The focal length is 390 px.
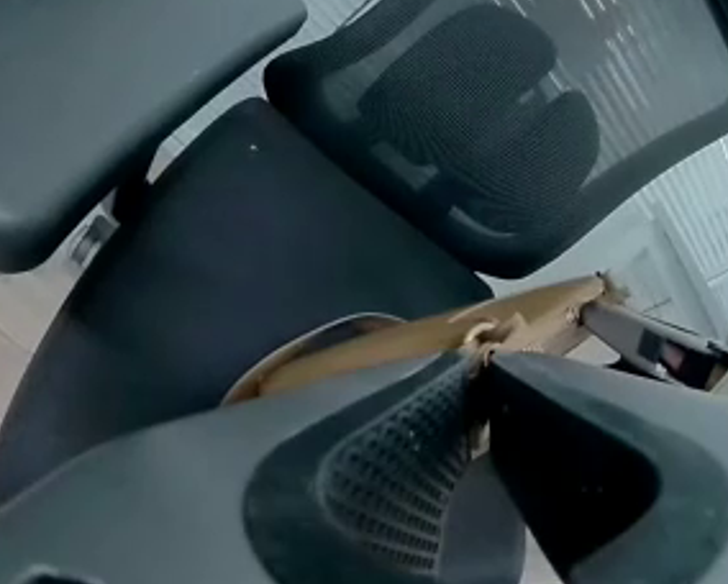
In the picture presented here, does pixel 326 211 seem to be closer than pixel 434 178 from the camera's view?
Yes

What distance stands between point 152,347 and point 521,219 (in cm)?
45.7

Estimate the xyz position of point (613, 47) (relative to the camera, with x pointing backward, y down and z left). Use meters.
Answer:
(-0.330, -0.283, -0.292)

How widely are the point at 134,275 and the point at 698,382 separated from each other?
1.265ft

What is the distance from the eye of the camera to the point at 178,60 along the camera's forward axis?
14.1 centimetres

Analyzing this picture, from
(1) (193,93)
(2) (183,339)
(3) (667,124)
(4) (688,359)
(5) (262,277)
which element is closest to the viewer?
(1) (193,93)

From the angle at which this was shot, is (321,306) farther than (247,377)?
Yes

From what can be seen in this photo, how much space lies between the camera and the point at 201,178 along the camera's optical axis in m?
0.340

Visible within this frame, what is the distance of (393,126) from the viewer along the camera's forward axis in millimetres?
429

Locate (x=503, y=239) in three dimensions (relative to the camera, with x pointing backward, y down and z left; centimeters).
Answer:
(-54.9, -7.2, -20.4)

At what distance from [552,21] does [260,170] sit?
36.0 cm

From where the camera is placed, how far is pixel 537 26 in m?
0.322

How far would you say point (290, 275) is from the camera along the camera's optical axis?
1.192ft

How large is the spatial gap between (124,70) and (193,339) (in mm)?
201

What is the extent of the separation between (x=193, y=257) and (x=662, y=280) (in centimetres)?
74.9

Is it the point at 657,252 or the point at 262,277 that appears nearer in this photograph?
the point at 262,277

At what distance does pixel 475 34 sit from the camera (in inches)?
13.10

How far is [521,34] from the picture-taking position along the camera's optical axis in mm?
329

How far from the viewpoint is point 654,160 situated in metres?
0.430

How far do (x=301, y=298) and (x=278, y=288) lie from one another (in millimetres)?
23

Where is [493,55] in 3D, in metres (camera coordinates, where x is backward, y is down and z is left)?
(-0.348, -0.254, -0.132)

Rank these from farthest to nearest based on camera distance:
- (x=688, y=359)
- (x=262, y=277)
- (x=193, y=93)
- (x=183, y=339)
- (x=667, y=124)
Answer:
(x=667, y=124) → (x=262, y=277) → (x=183, y=339) → (x=688, y=359) → (x=193, y=93)

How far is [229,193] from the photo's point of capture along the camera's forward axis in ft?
1.159
